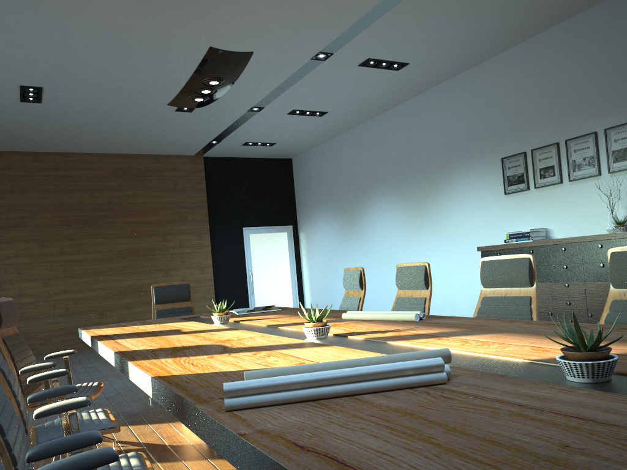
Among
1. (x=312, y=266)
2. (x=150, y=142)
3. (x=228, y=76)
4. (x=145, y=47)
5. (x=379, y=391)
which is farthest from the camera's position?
(x=312, y=266)

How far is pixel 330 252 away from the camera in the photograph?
36.9 ft

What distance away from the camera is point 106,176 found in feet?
34.5

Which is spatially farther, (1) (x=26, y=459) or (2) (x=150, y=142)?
(2) (x=150, y=142)

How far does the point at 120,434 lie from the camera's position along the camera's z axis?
163 inches

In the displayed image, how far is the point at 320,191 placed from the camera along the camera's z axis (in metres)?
11.5

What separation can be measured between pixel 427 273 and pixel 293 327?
4.05 feet

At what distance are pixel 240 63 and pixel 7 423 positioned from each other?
2699mm

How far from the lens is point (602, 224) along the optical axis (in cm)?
595

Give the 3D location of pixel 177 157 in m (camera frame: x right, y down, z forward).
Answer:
(-2.81, -2.11, 11.17)

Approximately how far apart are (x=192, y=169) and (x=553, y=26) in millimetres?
7338

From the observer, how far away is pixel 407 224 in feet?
29.4

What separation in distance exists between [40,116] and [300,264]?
6.25 metres

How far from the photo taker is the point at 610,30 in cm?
572

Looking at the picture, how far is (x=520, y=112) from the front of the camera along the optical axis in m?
6.81

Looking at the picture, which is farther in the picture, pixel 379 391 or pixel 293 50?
pixel 293 50

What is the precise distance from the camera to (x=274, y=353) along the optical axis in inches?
90.6

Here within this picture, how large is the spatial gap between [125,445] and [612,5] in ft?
20.6

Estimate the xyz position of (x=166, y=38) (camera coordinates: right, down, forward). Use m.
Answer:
(-1.56, -2.36, 5.76)

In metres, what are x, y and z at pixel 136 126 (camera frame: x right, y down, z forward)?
(-2.90, -2.20, 8.90)

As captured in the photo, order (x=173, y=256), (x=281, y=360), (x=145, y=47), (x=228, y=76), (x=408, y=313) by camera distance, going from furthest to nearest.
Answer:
1. (x=173, y=256)
2. (x=145, y=47)
3. (x=228, y=76)
4. (x=408, y=313)
5. (x=281, y=360)

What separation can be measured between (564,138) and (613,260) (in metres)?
4.11

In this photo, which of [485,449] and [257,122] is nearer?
[485,449]
